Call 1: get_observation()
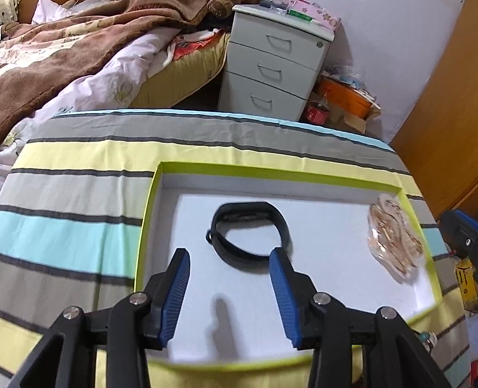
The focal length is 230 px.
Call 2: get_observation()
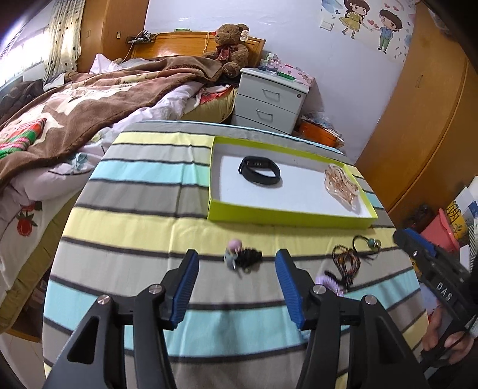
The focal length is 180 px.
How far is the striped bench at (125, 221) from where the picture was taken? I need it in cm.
18.7 cm
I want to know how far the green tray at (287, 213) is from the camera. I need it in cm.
20.8 cm
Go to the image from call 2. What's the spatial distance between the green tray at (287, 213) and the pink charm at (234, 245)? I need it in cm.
7.2 cm
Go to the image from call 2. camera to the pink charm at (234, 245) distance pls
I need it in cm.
18.7 cm
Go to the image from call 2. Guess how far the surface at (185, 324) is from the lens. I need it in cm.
13.3 cm
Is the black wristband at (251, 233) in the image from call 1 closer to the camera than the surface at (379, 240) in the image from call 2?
yes
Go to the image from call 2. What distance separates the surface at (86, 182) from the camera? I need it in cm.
34.4 cm
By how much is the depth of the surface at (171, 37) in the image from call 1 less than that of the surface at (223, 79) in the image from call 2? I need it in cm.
29.6 cm
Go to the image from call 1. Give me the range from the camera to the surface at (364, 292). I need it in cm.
17.9 cm
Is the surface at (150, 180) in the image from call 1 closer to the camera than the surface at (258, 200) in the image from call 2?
yes
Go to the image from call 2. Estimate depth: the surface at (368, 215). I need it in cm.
26.6 cm
